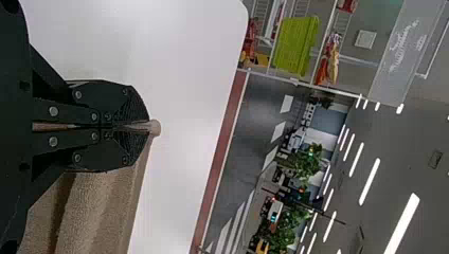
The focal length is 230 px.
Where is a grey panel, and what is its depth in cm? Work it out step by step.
Position in the image: (395, 88)
Edge pixels: (388, 43), (420, 55)
Apparent size = √((420 − 388)² + (55 − 43)²) = 34 px
Real size ≈ 18.7 cm
Distance = focal length × real size / apparent size = 230 × 18.7 / 34 = 126.5 cm
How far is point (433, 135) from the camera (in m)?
3.527
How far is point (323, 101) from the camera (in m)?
12.312
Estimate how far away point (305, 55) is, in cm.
136.6
